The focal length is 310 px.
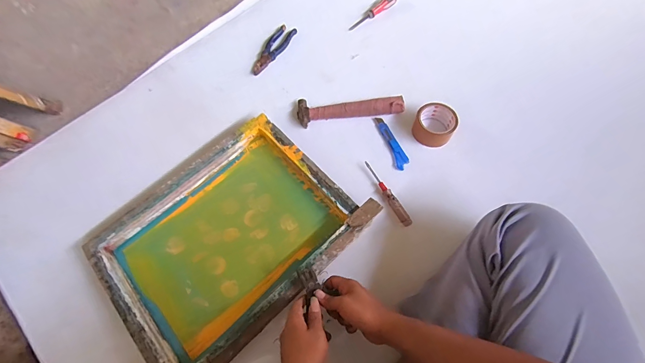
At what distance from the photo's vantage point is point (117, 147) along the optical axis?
76.7cm

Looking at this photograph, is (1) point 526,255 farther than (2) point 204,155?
No

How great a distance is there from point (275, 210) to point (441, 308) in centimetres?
36.5

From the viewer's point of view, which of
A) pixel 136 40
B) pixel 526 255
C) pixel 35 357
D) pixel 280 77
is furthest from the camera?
pixel 136 40

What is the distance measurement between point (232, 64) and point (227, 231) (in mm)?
458

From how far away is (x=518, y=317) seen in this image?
431 mm

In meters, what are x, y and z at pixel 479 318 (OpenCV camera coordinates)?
(0.228, 0.199, 0.452)

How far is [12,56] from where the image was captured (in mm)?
891

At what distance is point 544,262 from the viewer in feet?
1.406

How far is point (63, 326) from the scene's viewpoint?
23.49 inches

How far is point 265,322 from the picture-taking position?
548mm

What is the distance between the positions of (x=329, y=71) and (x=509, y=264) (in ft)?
2.080

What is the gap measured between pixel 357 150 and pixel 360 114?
87 mm

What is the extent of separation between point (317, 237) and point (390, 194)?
7.07 inches

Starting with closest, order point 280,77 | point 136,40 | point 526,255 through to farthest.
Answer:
point 526,255 → point 280,77 → point 136,40

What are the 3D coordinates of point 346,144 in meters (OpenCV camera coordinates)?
(0.057, -0.089, 0.744)

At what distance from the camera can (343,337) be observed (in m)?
0.529

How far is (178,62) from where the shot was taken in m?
0.816

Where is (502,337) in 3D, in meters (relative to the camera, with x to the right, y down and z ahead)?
(0.250, 0.217, 0.432)

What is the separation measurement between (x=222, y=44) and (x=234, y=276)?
2.009ft

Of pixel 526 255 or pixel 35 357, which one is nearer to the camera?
pixel 526 255

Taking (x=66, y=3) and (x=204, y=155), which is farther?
(x=66, y=3)

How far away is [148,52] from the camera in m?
0.927
